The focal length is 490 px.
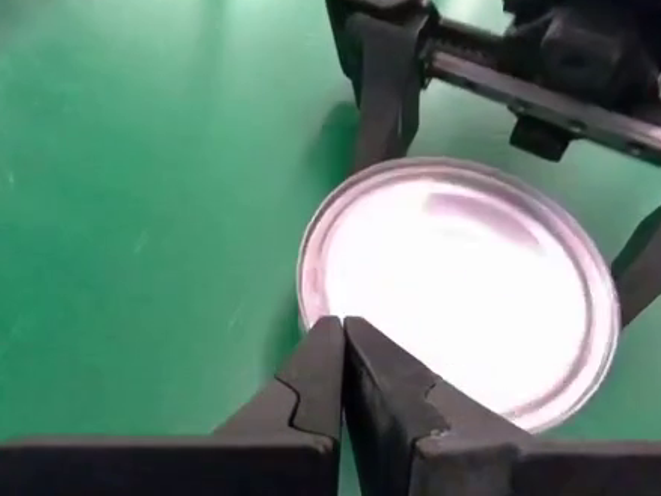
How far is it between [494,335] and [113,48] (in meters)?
0.20

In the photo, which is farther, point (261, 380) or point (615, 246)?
point (615, 246)

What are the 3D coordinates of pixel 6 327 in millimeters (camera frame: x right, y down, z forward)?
(-95, 23, 136)

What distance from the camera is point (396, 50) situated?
17.9 centimetres

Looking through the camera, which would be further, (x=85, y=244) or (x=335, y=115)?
(x=335, y=115)

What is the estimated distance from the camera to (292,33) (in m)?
0.25

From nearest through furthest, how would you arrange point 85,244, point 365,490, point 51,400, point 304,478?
point 304,478 < point 365,490 < point 51,400 < point 85,244

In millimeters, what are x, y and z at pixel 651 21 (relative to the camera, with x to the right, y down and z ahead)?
(94, -67, 149)

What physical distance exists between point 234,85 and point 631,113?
0.513 ft

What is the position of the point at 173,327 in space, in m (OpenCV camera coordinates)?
(-0.049, 0.025, 0.147)

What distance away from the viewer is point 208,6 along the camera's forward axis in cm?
25.4

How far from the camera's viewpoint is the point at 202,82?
0.713 feet

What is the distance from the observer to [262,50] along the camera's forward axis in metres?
0.24

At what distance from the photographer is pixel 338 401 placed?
67 mm

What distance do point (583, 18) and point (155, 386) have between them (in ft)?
0.56

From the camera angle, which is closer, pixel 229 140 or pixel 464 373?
pixel 464 373

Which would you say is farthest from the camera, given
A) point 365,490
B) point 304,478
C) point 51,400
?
point 51,400

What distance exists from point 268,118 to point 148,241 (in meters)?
0.08

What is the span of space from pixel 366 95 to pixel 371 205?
0.183 ft

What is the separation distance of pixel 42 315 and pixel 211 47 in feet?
0.50

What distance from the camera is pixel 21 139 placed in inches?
7.02

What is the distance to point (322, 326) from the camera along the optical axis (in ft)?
0.32

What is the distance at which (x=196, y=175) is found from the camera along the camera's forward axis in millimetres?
185
